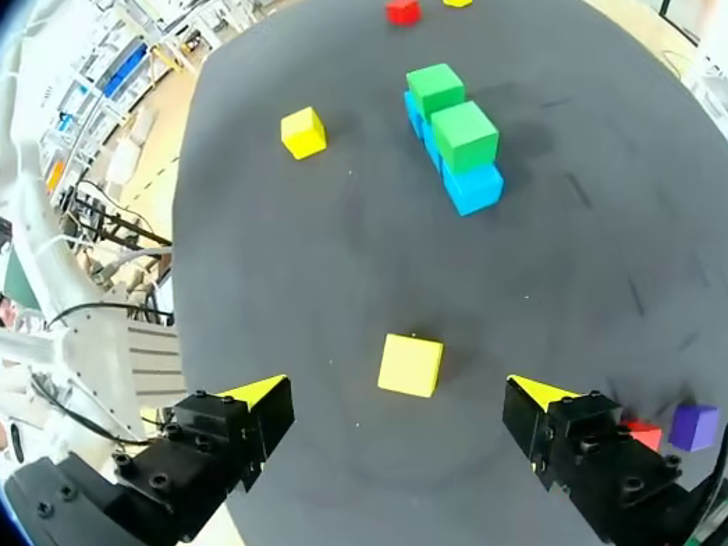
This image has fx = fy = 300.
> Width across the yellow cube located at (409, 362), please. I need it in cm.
~3.1 cm.
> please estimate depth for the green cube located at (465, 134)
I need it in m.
~0.147 m.
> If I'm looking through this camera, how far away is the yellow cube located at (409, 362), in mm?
~153 mm.
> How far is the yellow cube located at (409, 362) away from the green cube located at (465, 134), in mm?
~128 mm.
